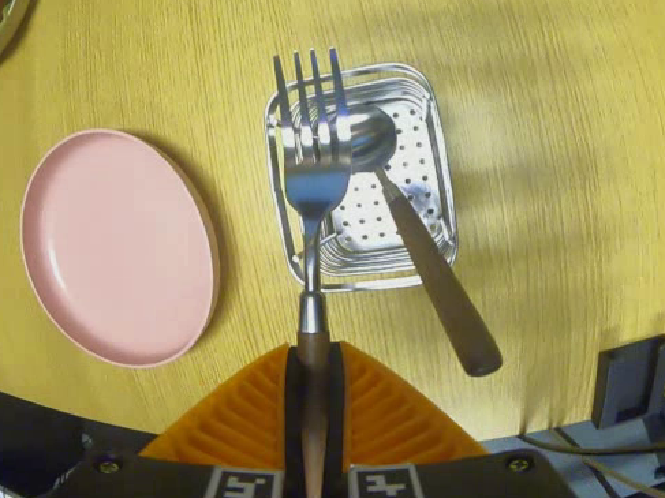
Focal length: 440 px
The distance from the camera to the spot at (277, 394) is 115 millimetres.
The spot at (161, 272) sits 314 millimetres from the camera.
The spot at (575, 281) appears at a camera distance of 254 millimetres.
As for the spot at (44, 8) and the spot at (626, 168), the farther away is the spot at (44, 8).
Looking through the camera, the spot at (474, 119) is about 249 millimetres away.
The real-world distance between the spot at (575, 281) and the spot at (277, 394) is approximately 220 millimetres.
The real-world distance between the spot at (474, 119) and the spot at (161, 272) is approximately 251 millimetres.
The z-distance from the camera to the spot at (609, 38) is 216 millimetres.
